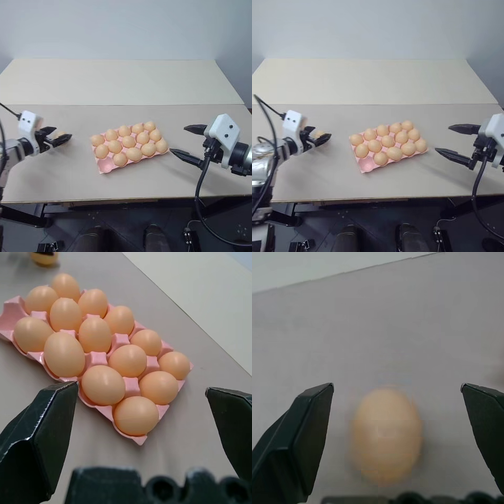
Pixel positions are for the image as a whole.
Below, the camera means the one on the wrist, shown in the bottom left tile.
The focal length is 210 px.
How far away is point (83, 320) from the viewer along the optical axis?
0.270m

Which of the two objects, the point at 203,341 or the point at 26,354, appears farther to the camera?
the point at 203,341

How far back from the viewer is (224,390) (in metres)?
0.090

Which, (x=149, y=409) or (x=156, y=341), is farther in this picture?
(x=156, y=341)

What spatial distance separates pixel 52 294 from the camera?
0.262 meters

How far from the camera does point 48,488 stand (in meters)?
0.065

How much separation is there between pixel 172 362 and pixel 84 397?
113mm

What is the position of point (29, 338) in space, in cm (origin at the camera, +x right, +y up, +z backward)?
(-9.8, 4.0, -21.4)

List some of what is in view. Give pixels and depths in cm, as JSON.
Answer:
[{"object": "pink carton", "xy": [0, 318], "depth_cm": 24.4}]

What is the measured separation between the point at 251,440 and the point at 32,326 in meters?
0.215

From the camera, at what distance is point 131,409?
0.199m

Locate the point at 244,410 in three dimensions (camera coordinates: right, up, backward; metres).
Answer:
(0.041, -0.011, -0.072)

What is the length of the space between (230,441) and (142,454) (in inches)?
5.24

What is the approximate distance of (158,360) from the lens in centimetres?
27.2

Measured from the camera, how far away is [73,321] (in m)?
0.248

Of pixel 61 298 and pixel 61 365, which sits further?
pixel 61 298

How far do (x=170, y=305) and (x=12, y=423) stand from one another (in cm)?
38.6

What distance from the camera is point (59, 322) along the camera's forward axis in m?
0.243
